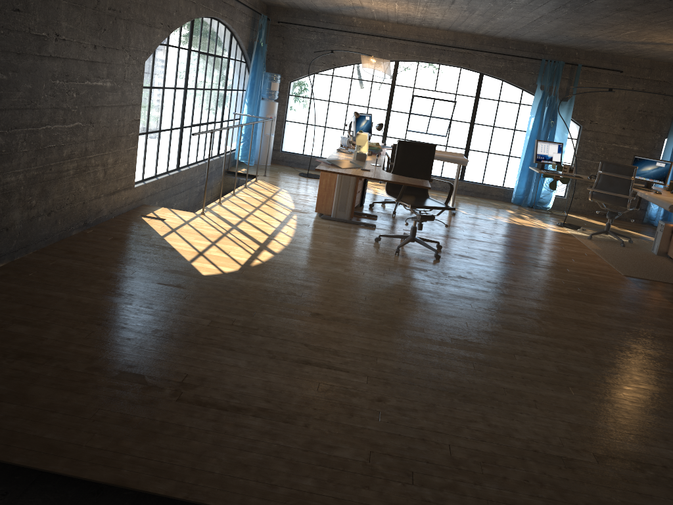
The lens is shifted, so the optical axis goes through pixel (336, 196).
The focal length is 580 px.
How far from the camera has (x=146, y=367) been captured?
274cm

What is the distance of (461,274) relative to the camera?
16.4ft

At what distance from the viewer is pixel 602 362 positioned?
360 centimetres

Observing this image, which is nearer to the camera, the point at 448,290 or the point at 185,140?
the point at 448,290

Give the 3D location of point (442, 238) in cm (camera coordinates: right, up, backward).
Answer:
(114, -45, -624)

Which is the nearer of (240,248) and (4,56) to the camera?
(4,56)

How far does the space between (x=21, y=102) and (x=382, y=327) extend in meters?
2.66

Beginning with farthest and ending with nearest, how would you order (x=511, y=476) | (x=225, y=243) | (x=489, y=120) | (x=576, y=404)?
(x=489, y=120) → (x=225, y=243) → (x=576, y=404) → (x=511, y=476)

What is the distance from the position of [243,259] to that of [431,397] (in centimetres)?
211

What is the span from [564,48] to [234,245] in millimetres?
6570

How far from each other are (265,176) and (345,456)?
20.7 ft

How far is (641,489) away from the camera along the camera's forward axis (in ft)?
7.82

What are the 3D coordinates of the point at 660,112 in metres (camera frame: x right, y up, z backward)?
(5.01, 1.29, -8.96)

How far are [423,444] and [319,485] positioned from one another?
1.82 ft

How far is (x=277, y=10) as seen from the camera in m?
9.29

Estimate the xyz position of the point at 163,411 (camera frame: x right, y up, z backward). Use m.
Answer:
(-0.72, -0.90, -2.42)

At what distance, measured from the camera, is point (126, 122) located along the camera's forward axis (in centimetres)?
508

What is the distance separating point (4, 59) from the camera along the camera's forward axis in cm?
340

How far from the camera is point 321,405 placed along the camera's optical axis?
2644 millimetres

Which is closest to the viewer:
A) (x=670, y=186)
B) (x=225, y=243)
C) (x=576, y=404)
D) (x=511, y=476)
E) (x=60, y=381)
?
(x=511, y=476)

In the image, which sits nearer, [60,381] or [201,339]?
[60,381]

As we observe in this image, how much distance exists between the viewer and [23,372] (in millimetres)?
2545

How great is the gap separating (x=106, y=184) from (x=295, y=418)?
10.4ft
